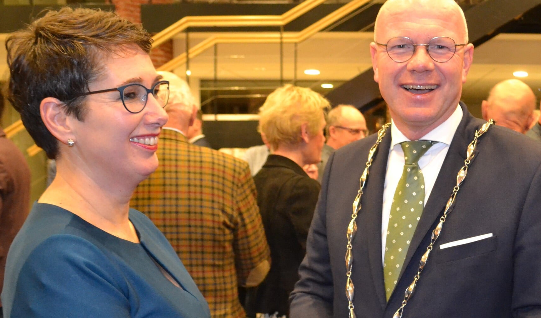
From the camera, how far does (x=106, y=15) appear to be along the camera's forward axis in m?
1.40

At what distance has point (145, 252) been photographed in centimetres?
147

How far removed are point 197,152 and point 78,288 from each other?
140cm

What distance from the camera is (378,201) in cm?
162

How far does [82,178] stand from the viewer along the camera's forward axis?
4.45 ft

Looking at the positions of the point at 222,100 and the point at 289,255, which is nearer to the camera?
the point at 289,255

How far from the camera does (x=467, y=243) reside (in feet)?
4.69

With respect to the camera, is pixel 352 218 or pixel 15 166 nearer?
pixel 352 218

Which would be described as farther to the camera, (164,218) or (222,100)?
(222,100)

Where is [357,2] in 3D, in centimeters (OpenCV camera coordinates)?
(105, -189, 704)

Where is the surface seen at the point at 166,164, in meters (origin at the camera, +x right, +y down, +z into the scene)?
(-0.44, 0.02, 2.48)

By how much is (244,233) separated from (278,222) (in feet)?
1.10

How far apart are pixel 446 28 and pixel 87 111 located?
95 cm

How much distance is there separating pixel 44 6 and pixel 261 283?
8181 millimetres

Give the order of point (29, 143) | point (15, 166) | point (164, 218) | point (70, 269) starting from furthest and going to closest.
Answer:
1. point (29, 143)
2. point (15, 166)
3. point (164, 218)
4. point (70, 269)

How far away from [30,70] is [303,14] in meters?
7.34

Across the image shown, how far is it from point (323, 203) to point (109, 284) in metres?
0.77

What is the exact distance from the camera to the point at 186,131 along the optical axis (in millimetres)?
2668

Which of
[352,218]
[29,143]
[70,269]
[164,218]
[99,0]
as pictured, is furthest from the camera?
[99,0]

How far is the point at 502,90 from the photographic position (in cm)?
372

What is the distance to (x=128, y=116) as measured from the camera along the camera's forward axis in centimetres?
134

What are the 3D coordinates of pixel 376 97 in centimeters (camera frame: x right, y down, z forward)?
(121, -70, 664)

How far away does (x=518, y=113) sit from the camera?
364 cm
